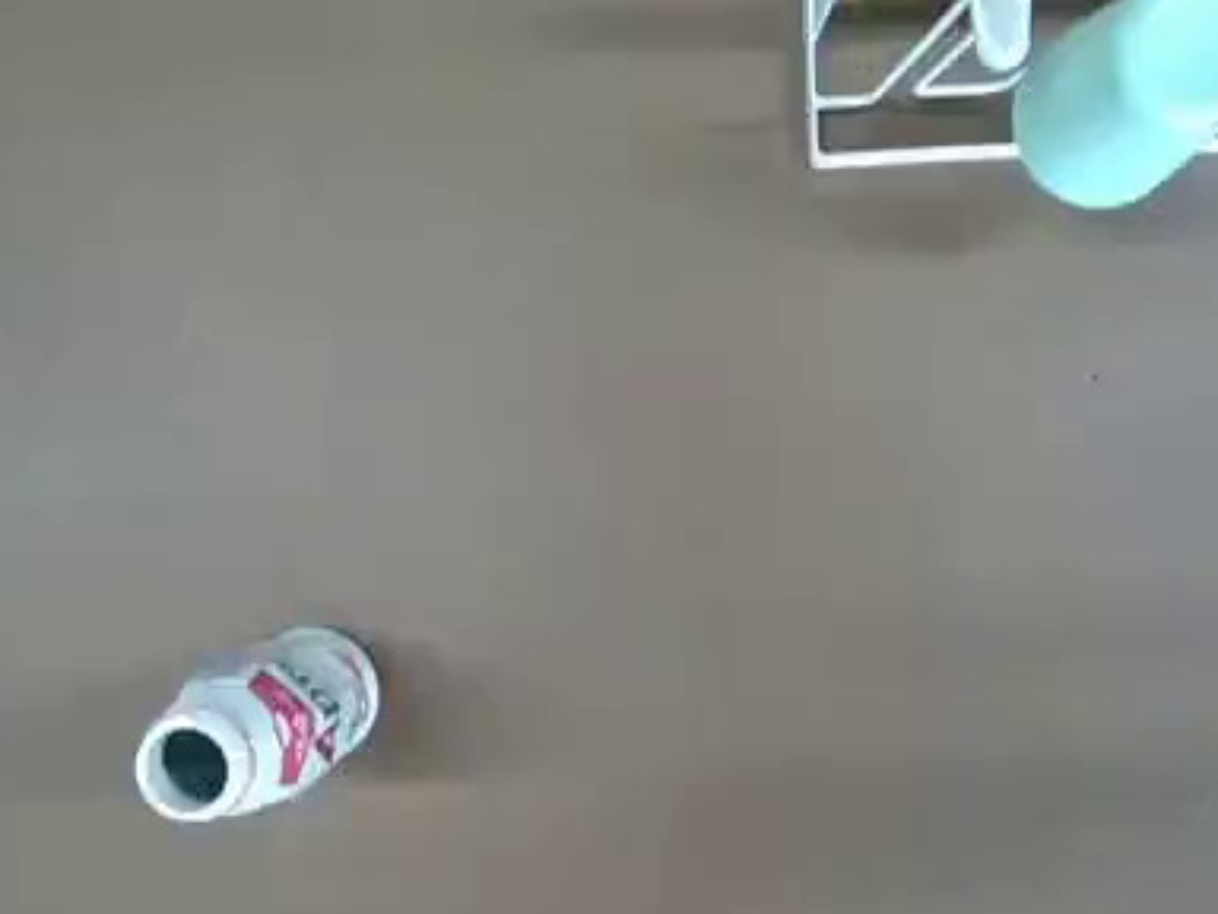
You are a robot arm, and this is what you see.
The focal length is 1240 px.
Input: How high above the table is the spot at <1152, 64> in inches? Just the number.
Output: 6.3
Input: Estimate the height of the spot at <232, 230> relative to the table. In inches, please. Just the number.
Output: 0.0
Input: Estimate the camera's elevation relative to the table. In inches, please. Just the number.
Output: 24.1
